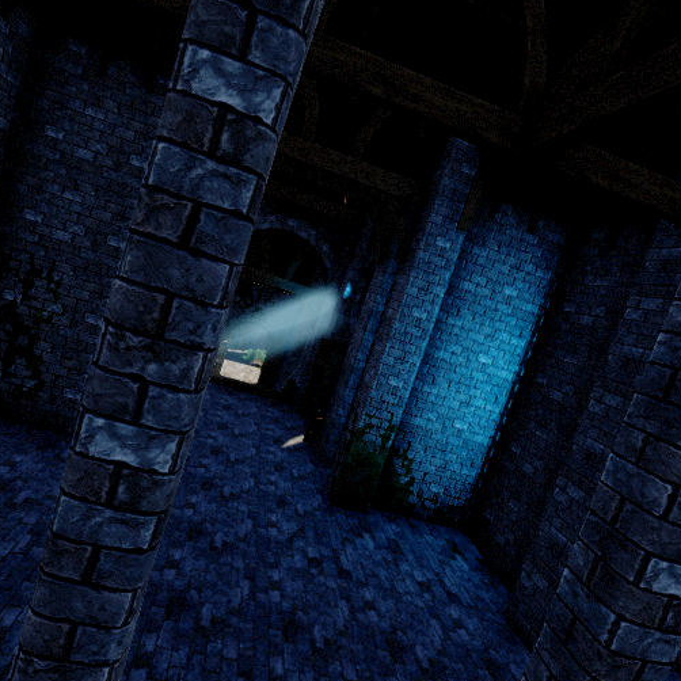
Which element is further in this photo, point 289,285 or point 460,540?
point 289,285

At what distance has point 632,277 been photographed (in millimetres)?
7812

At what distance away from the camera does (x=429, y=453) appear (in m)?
9.84

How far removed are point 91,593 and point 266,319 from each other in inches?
980

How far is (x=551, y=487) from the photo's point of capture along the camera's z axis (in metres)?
8.25

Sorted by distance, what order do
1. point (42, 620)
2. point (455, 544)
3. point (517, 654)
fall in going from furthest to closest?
1. point (455, 544)
2. point (517, 654)
3. point (42, 620)

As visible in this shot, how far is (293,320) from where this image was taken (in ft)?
88.1

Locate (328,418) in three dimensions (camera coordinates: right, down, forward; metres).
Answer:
(-0.34, 2.04, 11.58)

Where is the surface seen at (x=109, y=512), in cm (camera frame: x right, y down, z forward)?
(-106, 78, 197)

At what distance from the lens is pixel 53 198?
7590 mm

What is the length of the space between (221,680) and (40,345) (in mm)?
6562

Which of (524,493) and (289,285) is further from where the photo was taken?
(289,285)

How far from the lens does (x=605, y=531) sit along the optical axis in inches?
110

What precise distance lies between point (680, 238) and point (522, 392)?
13.8 ft

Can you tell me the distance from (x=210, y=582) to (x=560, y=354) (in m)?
7.47

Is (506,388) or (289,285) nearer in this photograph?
(506,388)

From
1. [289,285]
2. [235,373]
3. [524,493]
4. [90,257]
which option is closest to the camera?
[90,257]

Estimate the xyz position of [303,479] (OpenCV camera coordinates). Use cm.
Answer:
(-89, 316, 1005)

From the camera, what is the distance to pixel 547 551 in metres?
7.29

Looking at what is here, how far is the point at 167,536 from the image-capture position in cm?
665

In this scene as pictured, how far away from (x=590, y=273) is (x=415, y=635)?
7.13 m

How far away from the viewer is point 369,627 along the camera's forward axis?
251 inches

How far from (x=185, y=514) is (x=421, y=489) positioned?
515 cm
